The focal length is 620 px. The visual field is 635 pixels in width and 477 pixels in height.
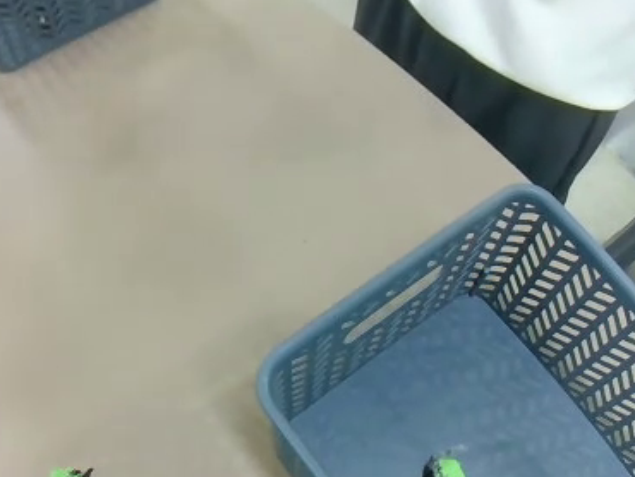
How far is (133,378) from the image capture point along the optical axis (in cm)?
41.8

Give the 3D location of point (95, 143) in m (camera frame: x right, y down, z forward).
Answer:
(-0.195, -0.088, 0.524)

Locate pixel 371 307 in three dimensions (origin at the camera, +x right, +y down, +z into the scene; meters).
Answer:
(0.031, 0.039, 0.351)

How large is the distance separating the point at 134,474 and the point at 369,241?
253 millimetres

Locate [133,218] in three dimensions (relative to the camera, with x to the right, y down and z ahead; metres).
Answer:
(-0.148, -0.017, 0.486)

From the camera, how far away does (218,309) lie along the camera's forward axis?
45.2 cm

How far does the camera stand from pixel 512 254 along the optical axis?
42.4 cm

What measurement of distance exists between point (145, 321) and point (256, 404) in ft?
0.339

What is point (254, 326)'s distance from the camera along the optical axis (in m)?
0.449

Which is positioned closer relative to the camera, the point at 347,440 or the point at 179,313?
the point at 347,440

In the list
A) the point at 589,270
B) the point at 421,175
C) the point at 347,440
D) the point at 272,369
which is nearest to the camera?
the point at 272,369

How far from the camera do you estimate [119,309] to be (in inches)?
17.47

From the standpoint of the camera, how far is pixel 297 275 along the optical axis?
474mm

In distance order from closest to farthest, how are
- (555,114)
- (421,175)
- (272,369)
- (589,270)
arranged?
1. (272,369)
2. (589,270)
3. (421,175)
4. (555,114)

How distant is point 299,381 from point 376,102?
314 mm

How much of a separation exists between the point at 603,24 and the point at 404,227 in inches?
10.75

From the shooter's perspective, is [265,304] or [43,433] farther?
[265,304]

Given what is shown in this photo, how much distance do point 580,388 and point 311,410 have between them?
20.2cm

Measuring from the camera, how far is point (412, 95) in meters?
0.589

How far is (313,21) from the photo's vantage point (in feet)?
2.079

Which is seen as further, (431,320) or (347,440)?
(431,320)

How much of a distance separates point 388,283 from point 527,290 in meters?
0.140

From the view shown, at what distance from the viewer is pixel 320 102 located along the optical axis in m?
0.572
